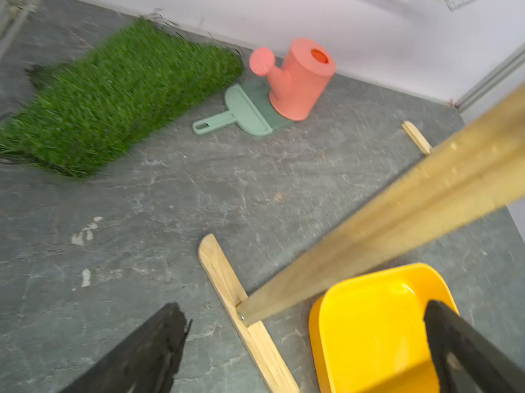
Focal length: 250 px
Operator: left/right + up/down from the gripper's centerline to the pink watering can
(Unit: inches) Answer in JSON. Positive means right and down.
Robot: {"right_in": -0.1, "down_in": -1.0}
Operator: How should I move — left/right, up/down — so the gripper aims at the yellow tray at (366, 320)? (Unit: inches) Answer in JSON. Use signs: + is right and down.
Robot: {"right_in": 4.2, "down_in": 11.2}
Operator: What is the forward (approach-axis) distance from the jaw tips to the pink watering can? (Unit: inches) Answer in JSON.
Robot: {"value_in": 16.7}
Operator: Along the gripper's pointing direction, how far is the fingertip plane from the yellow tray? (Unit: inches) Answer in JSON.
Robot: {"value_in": 7.7}
